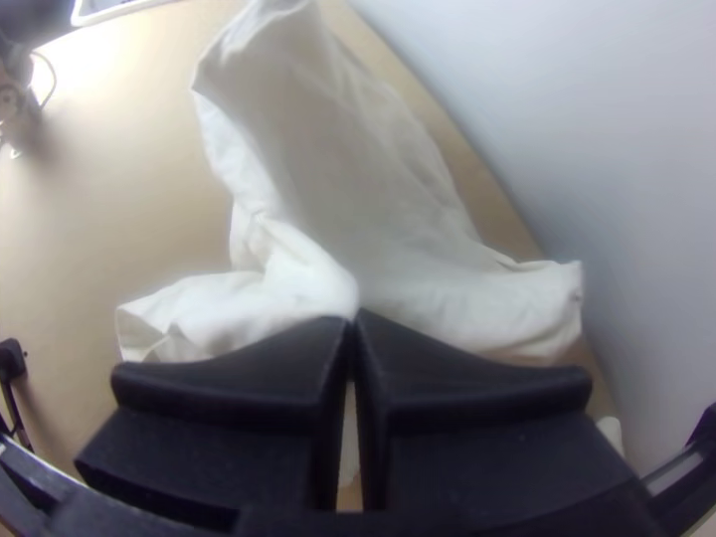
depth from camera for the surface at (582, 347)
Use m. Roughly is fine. around 0.46 metres
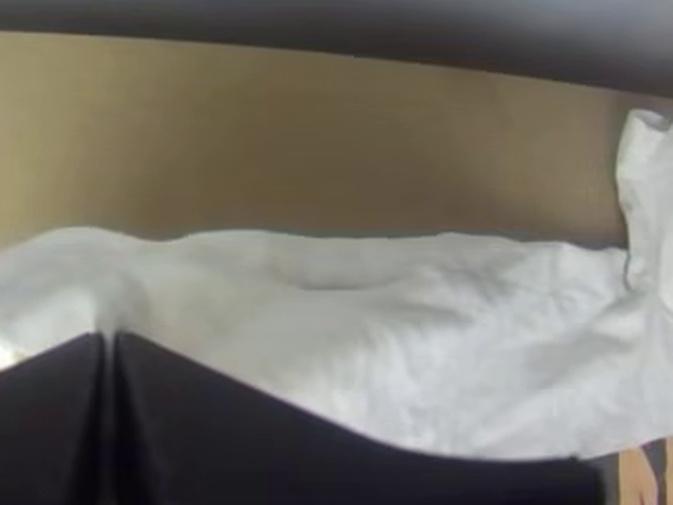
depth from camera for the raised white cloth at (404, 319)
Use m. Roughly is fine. around 0.29 metres
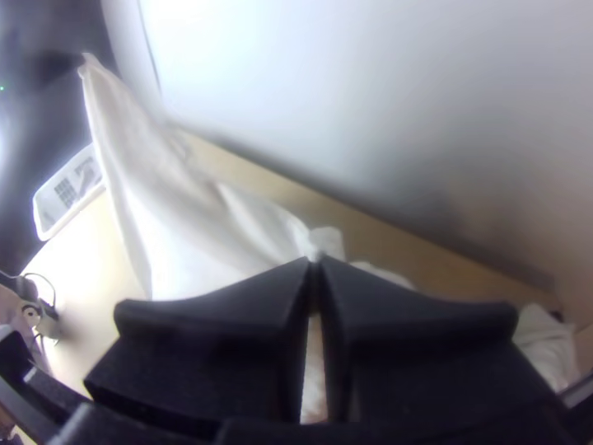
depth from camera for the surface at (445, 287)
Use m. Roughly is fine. around 0.47 metres
